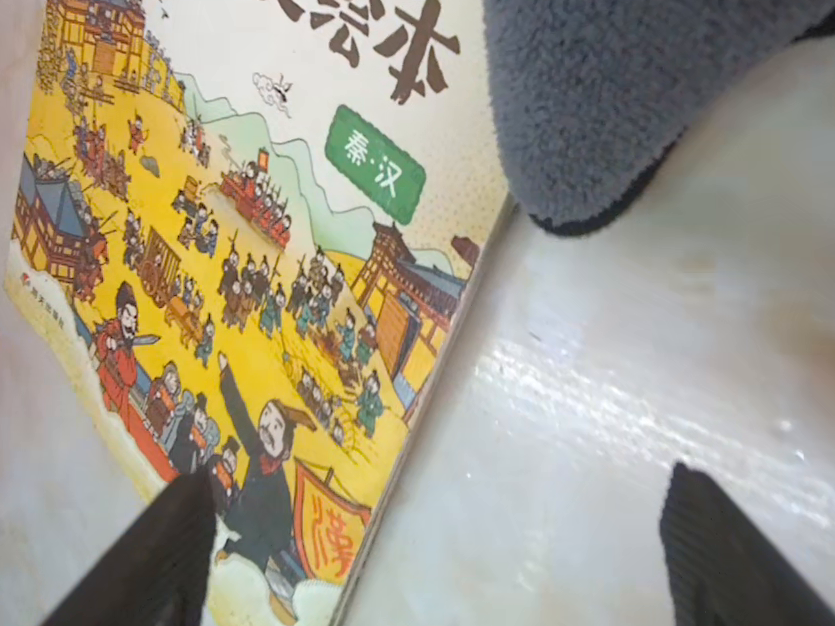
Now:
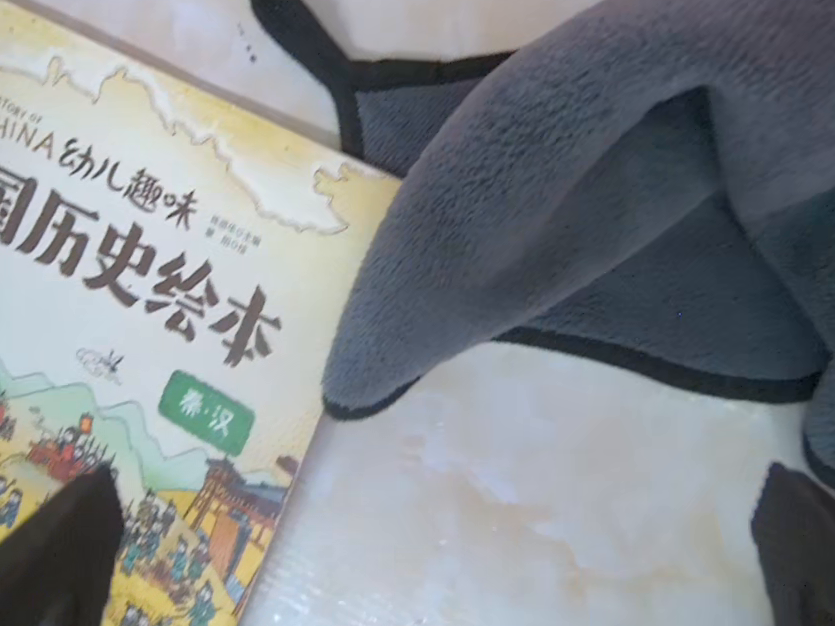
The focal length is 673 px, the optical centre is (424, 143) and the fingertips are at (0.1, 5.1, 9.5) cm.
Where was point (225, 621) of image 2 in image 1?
[394, 425]
